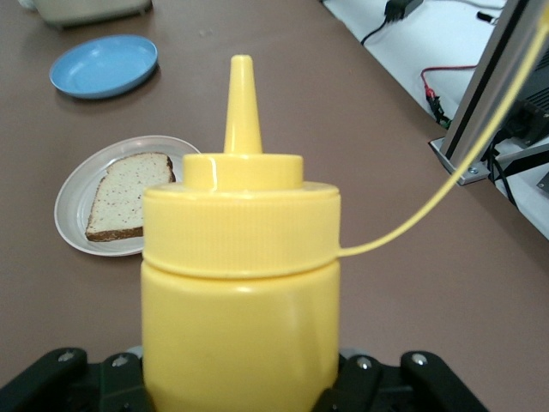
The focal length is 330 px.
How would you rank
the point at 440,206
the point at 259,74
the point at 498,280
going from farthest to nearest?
the point at 259,74 → the point at 440,206 → the point at 498,280

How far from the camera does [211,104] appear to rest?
0.565 m

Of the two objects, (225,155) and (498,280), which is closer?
(225,155)

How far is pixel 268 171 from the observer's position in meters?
0.087

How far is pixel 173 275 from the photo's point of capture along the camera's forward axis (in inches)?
3.36

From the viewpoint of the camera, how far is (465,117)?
39.1cm

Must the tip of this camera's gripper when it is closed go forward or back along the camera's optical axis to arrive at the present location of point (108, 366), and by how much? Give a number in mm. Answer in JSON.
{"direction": "back", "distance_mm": 59}

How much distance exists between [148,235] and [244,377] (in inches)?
1.77

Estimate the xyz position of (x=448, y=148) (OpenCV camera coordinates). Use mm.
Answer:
(228, -78, 438)

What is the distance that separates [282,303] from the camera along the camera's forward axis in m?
0.084

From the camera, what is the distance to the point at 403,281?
357 millimetres

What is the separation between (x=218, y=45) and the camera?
0.685 m

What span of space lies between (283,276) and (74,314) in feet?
1.194

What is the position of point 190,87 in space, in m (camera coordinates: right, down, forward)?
(-0.155, -0.216, 0.598)

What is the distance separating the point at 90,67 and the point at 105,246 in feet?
1.468

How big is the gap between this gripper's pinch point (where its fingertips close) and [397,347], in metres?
0.213

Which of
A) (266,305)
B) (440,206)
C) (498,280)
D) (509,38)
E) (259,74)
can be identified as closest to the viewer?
(266,305)

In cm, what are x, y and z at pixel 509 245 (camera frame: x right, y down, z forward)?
(26.4, 4.4, 37.4)

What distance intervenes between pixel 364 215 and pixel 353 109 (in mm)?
209

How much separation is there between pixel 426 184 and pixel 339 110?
188 millimetres

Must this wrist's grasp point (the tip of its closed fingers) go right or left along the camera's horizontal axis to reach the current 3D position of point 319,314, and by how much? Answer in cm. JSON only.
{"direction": "right", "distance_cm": 2.3}

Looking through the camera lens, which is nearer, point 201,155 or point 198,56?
point 201,155

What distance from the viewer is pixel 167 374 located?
0.299ft

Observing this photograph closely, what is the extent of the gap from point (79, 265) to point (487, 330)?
449mm

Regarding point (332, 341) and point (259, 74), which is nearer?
point (332, 341)

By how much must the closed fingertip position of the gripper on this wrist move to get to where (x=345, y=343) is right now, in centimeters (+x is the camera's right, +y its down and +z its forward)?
(7.8, 7.3, 15.8)

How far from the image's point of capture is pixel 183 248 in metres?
0.082
